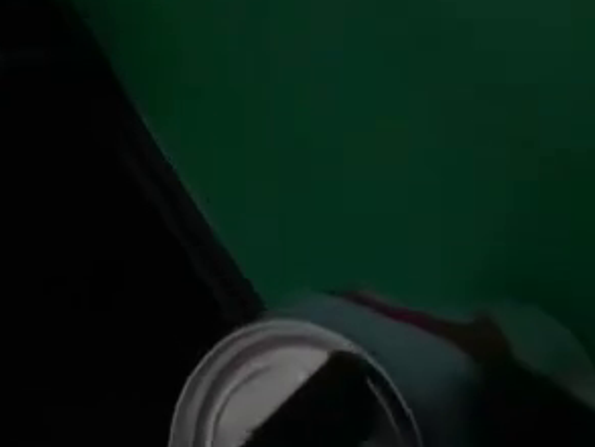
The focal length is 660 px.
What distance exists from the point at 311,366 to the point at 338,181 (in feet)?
0.427

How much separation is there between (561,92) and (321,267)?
3.86 inches

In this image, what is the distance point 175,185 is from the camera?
26.5 centimetres

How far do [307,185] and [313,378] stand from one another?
15.1 cm

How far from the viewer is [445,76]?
8.05 inches

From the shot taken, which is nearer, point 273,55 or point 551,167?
point 551,167

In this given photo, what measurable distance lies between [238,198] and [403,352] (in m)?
0.157

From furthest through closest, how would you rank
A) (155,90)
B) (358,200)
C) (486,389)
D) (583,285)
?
(155,90)
(358,200)
(583,285)
(486,389)

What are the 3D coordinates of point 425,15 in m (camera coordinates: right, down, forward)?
(0.040, -0.064, 0.207)

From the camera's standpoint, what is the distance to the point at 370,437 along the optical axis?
96 millimetres

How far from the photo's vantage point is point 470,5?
0.652ft

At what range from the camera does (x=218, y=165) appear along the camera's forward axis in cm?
25.6

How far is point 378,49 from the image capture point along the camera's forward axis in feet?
0.709

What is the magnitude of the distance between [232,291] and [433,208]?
0.277ft

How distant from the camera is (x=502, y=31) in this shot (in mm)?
194

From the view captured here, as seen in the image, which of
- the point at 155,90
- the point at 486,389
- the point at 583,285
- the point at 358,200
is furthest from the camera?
the point at 155,90

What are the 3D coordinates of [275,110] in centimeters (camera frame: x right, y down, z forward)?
(-0.7, -4.0, 24.0)

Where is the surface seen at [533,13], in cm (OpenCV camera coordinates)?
(6.8, -6.0, 18.9)

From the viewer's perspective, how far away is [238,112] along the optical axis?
0.248 m

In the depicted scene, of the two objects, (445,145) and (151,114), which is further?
(151,114)

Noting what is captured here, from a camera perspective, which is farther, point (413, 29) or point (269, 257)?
point (269, 257)

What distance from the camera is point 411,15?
20.9cm

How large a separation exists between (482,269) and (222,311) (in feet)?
0.325
